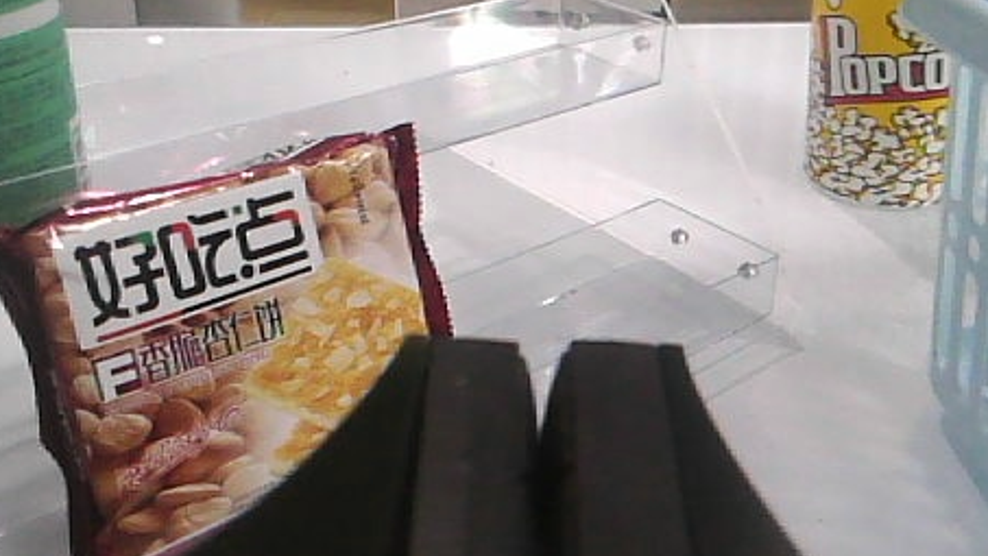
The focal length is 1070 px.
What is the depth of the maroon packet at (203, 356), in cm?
35.5
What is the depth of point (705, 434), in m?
0.096
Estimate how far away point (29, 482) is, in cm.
39.8
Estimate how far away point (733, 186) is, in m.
0.648
